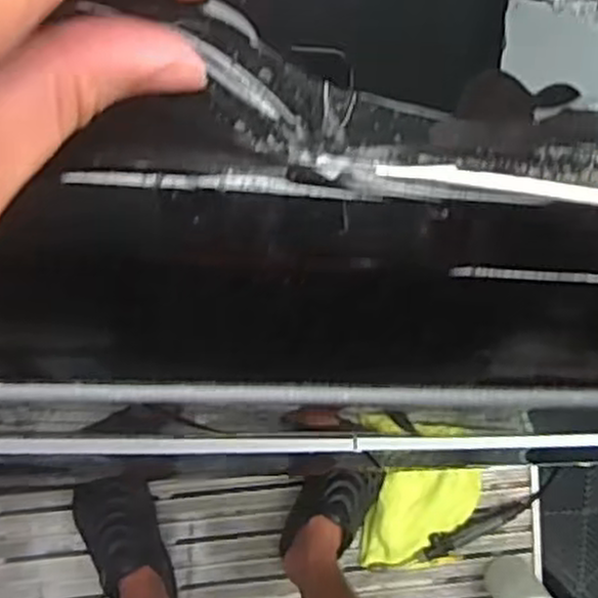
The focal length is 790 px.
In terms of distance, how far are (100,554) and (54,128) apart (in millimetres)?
1231

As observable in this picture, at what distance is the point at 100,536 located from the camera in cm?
129.2

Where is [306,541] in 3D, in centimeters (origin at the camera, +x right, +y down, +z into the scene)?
(1.3, 38.5, 125.1)

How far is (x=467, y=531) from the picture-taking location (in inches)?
52.92

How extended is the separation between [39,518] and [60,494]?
56 millimetres

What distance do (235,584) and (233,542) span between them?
0.244 ft

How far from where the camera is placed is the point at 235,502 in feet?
4.543

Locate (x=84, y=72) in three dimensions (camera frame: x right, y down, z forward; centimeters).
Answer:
(-4.5, -4.7, 17.0)

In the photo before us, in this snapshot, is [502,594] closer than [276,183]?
No

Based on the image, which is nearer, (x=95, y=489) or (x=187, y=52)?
(x=187, y=52)

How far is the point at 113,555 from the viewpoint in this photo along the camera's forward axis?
127.1 centimetres

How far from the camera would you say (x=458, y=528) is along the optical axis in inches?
52.97

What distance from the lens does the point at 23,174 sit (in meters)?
0.173

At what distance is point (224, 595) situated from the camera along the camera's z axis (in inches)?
54.37

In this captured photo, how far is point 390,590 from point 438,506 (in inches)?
7.27

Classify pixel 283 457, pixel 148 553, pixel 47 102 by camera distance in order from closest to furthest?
pixel 47 102, pixel 148 553, pixel 283 457

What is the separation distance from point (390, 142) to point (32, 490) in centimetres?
128.7

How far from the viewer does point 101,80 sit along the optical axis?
17.2cm

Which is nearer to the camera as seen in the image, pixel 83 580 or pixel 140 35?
pixel 140 35

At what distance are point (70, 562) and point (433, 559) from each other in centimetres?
62.1

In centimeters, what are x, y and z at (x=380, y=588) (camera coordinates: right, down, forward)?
(14.5, 51.3, 138.9)

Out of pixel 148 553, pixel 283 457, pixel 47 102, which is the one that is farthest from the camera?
pixel 283 457

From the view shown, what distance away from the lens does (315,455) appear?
54.40 inches
